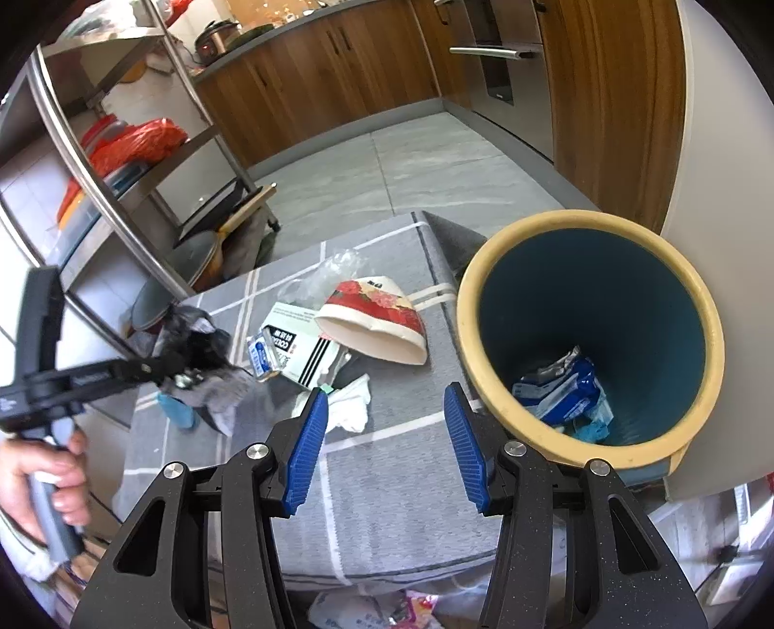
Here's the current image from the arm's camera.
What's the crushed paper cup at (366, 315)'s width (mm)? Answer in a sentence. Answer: Width-wise, the crushed paper cup at (366, 315) comes in at 87 mm.
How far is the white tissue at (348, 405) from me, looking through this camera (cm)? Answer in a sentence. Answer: In camera coordinates, the white tissue at (348, 405) has a depth of 23.7 cm.
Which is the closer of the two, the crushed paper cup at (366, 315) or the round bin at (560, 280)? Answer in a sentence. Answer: Of the crushed paper cup at (366, 315) and the round bin at (560, 280), the camera is closer to the crushed paper cup.
